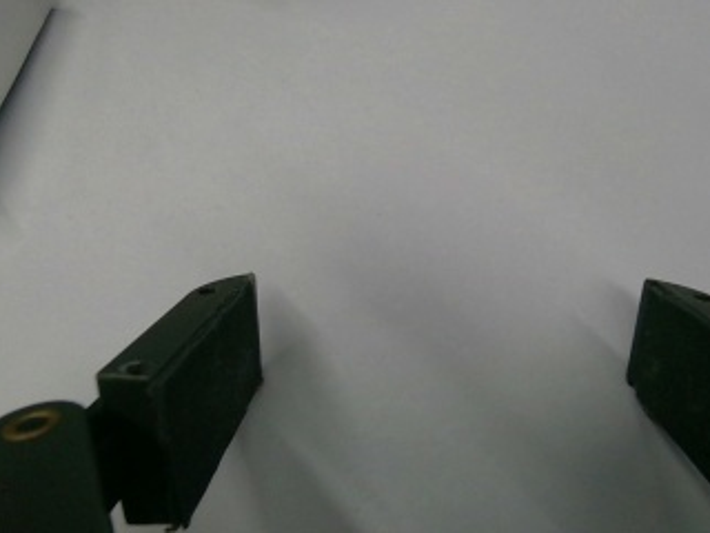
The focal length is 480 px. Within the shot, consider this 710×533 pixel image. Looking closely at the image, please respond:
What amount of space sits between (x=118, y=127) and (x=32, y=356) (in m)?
0.067

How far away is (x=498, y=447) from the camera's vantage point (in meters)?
0.092

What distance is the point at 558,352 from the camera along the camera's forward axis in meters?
0.100

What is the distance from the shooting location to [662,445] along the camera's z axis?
0.291ft

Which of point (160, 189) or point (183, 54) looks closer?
point (160, 189)

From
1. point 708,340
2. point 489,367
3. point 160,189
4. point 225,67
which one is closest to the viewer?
point 708,340

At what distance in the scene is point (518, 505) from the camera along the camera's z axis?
87 mm

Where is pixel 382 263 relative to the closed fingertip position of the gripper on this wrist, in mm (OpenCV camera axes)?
(-12, -7, 2)

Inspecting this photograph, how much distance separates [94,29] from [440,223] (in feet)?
0.437

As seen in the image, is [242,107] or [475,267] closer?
[475,267]

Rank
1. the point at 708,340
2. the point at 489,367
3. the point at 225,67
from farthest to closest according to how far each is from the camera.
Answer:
the point at 225,67 → the point at 489,367 → the point at 708,340

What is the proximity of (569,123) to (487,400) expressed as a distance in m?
0.083

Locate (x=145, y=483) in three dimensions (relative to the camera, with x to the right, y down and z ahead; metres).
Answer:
(-0.026, 0.027, 0.063)

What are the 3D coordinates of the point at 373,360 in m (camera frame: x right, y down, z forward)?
(0.004, 0.020, 0.102)

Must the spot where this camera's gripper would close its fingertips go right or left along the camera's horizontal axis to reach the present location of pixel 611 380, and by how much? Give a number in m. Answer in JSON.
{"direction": "right", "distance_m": 0.035}

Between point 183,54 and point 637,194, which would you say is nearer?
point 637,194

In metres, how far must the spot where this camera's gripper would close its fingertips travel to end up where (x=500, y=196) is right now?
0.032

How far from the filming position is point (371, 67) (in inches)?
5.78

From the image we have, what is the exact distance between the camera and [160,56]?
155 mm

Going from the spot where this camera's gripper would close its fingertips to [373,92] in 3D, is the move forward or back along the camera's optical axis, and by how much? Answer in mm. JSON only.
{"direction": "forward", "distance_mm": 31}

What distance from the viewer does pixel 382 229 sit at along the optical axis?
0.388 feet

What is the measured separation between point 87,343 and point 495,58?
13.5cm

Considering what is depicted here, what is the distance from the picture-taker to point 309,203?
0.124 meters

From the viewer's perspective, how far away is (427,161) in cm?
12.8

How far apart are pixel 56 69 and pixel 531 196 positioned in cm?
14.7

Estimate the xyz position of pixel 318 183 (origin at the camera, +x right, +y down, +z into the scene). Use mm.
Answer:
(-9, -22, 126)

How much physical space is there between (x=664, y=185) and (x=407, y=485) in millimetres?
98
